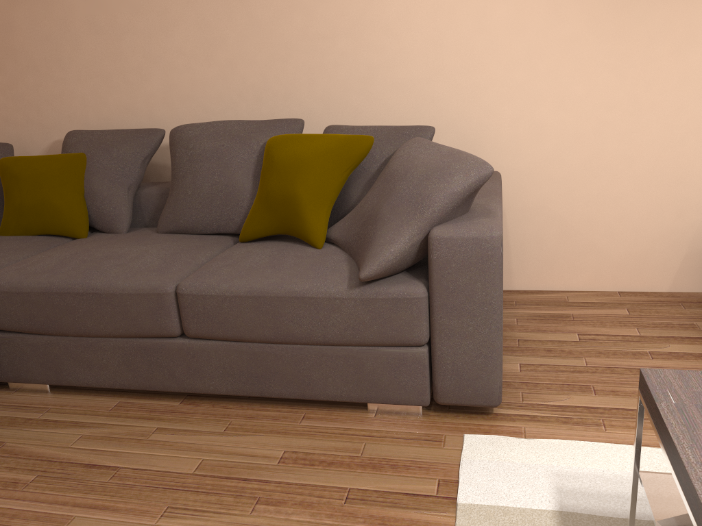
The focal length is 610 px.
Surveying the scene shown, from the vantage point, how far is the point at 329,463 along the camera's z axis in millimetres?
2151

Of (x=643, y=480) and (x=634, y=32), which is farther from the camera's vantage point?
(x=634, y=32)

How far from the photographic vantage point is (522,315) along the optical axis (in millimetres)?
3265

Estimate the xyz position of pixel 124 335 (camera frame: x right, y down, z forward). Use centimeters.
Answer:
(-96, 31, 257)

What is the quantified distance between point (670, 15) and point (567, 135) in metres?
0.73

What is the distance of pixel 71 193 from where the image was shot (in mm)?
3352

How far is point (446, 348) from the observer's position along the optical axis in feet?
7.43

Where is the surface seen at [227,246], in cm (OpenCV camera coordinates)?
(-61, -8, 299)

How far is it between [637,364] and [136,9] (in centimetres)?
334

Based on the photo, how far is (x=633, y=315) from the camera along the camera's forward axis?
10.4 feet

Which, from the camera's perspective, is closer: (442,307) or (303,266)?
(442,307)

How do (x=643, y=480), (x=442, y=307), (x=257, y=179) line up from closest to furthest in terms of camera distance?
(x=643, y=480) < (x=442, y=307) < (x=257, y=179)

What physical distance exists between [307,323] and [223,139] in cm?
127

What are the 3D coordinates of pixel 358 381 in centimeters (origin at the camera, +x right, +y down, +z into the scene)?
(3, 47, 239)

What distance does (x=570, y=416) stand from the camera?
2320 millimetres

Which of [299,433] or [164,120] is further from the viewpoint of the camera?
[164,120]

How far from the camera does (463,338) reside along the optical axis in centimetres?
224

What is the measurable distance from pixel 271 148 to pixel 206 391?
116cm

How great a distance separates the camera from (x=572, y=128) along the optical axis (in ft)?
10.8

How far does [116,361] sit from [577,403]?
6.33 ft

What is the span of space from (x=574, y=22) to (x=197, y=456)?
274cm

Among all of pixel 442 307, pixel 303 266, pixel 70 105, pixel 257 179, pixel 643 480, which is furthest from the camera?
pixel 70 105

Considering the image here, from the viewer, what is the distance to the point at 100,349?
2632 millimetres
